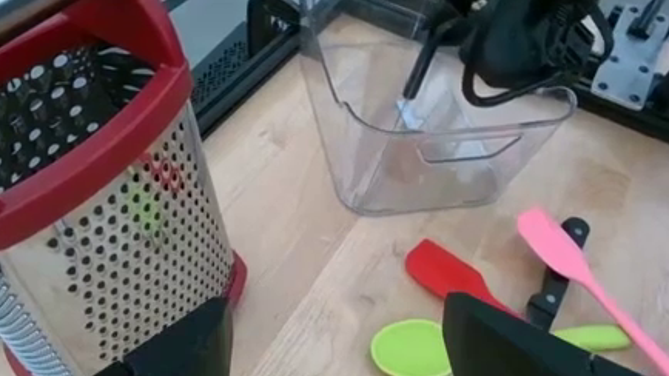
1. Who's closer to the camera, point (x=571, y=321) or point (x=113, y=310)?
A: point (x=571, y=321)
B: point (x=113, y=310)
B: point (x=113, y=310)
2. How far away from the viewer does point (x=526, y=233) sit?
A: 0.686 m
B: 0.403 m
B: 0.403 m
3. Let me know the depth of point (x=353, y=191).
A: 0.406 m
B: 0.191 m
A: 0.406 m
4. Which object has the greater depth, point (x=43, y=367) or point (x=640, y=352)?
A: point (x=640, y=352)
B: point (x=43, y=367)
A: point (x=640, y=352)
